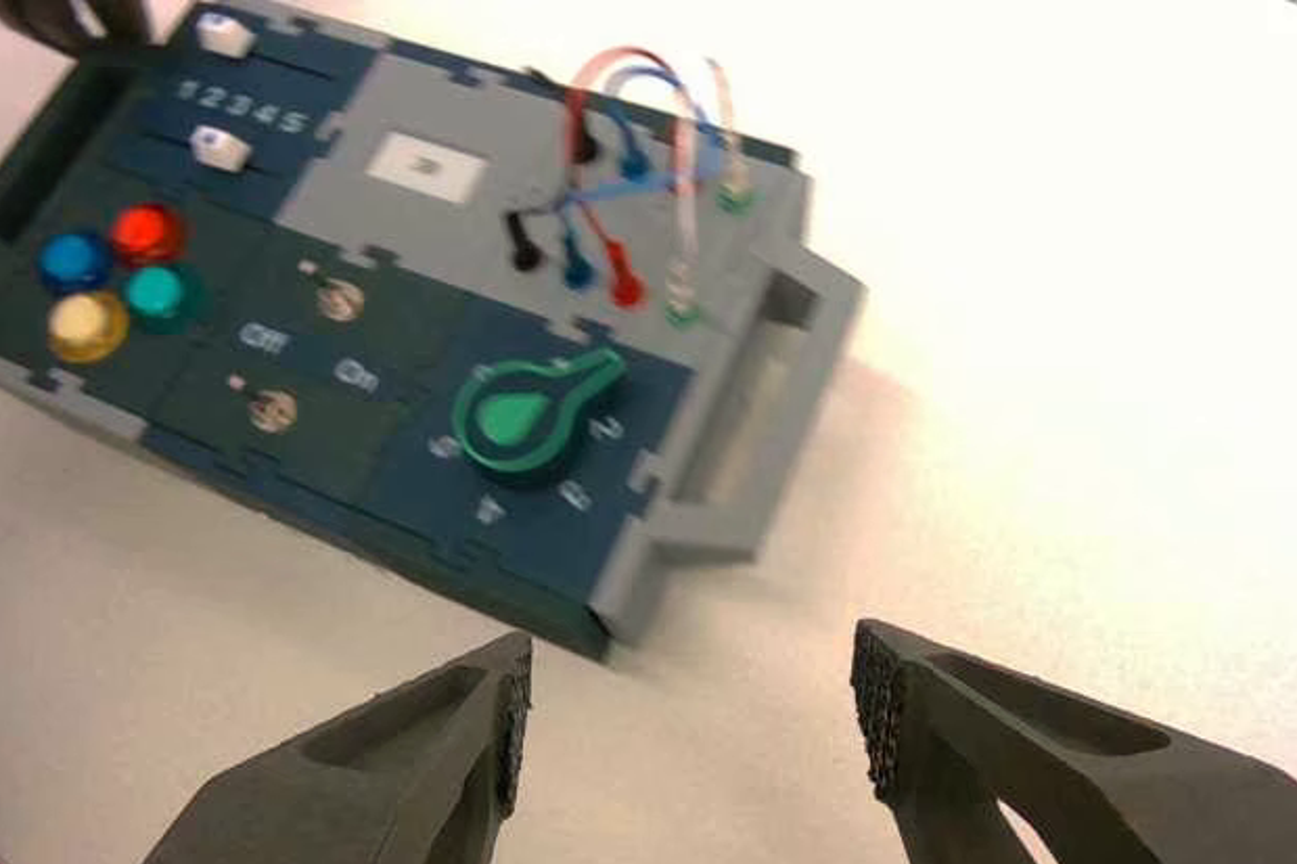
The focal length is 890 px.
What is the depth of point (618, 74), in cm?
49.1
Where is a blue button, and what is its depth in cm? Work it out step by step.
Position in the image: (72, 260)
Opposite edges: (40, 263), (109, 263)
Size in the image = 109 - 40 = 69 px
True size ≈ 3.0 cm
Depth = focal length * true size / size in the image = 890 * 3.0 / 69 = 38.7 cm
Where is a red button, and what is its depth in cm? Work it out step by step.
Position in the image: (147, 229)
Opposite edges: (111, 234), (185, 234)
Size in the image = 185 - 111 = 74 px
True size ≈ 3.1 cm
Depth = focal length * true size / size in the image = 890 * 3.1 / 74 = 37.3 cm
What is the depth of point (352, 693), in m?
0.40
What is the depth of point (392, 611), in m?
0.41
